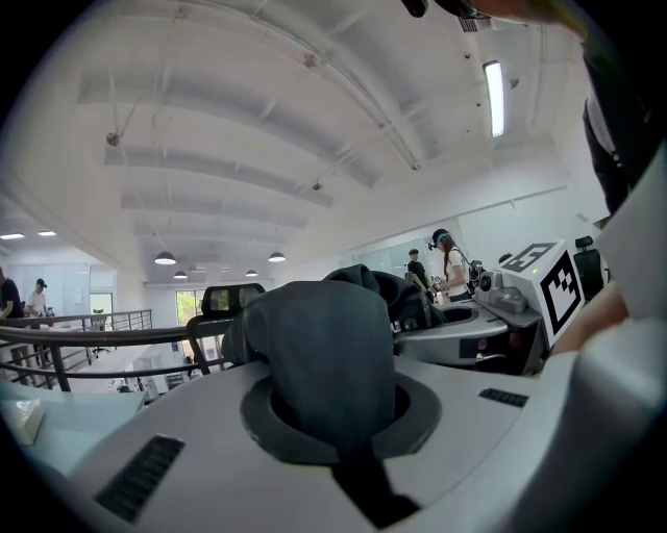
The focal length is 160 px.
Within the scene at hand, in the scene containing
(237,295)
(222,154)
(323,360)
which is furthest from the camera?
(222,154)

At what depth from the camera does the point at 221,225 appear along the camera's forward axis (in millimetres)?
4025

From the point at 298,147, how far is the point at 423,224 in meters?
2.874

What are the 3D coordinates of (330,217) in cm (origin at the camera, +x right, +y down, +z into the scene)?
(-10.2, -150.5, 459.4)

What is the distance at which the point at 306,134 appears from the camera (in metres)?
2.205

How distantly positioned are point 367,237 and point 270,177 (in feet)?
9.041

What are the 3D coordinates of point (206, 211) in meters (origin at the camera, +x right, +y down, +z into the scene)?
(-3.320, -1.443, 3.320)

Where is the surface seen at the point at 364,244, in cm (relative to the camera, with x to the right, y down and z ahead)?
(78.2, -59.9, 403.8)

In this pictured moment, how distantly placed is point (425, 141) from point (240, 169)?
3.678m

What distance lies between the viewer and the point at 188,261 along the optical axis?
4549mm

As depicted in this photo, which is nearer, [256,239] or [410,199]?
[410,199]

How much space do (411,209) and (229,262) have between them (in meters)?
6.646

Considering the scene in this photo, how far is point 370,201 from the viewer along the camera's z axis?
3.801 meters

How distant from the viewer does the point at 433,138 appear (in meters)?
2.123

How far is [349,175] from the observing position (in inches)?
122.74

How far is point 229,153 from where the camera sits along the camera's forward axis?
2.235 meters

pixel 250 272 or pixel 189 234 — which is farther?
pixel 250 272

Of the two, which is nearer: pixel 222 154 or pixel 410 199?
pixel 222 154

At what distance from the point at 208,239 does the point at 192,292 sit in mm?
2592

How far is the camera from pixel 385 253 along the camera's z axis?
5.131 meters

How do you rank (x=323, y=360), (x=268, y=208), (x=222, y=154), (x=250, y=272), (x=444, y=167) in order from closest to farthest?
(x=323, y=360), (x=222, y=154), (x=444, y=167), (x=268, y=208), (x=250, y=272)

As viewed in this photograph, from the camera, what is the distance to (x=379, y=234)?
147.14 inches

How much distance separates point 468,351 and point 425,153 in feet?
12.304
